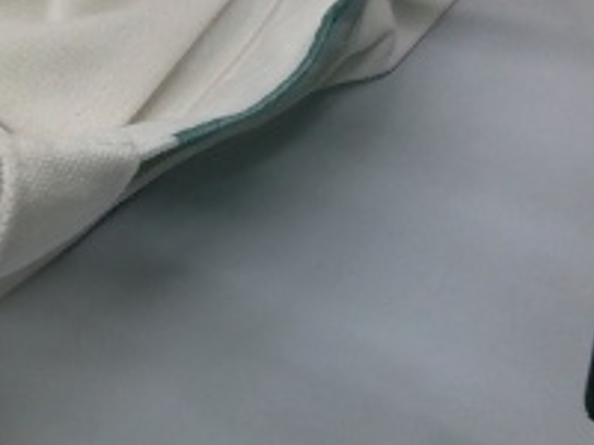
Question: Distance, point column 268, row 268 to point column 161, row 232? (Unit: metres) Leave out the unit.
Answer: 0.032

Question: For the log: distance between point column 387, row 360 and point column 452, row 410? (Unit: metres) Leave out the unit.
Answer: 0.017

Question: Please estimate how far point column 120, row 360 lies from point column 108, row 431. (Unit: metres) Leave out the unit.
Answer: 0.018

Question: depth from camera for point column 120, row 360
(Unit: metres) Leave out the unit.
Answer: 0.153

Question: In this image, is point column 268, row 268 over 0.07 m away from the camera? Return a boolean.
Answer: true

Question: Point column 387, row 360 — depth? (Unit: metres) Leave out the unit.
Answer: 0.148

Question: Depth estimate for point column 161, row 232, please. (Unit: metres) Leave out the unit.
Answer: 0.173

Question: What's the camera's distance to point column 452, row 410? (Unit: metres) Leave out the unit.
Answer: 0.140

